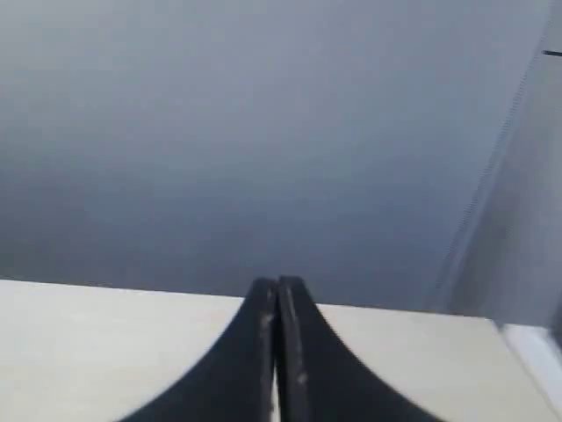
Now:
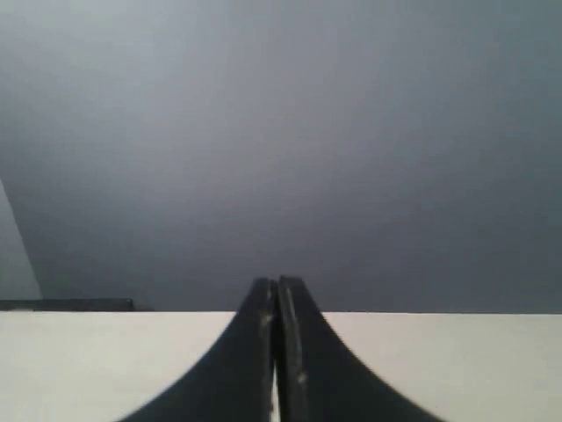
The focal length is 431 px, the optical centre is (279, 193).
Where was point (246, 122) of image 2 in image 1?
[124, 83]
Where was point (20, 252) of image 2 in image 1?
out of view
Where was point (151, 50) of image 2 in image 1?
out of view
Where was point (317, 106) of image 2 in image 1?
[206, 82]
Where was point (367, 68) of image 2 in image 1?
[263, 53]
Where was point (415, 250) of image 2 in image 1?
[283, 243]
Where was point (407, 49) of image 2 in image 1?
[304, 43]
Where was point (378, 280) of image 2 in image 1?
[244, 270]
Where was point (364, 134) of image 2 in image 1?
[251, 121]
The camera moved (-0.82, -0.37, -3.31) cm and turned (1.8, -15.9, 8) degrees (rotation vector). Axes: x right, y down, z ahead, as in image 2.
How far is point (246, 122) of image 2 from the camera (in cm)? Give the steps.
Match in image 1: (124, 83)
Lens distortion: small
Corrected for the turn = (124, 83) rotated by (-1.8, 15.9, -8) degrees = (238, 117)
Disparity in x = 238 − 246 = -8 px, too small to triangulate
Depth ≈ 81.2 cm
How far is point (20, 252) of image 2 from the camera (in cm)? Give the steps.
Match in image 1: out of view, so can't triangulate
Depth ≈ 107.8 cm
